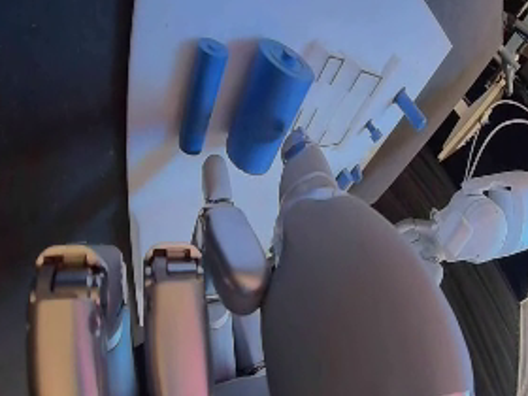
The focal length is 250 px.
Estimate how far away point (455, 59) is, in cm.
32.8
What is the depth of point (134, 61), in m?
0.09
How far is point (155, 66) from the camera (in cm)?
10.1
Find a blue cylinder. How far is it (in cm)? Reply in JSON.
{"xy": [280, 80], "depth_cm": 11.7}
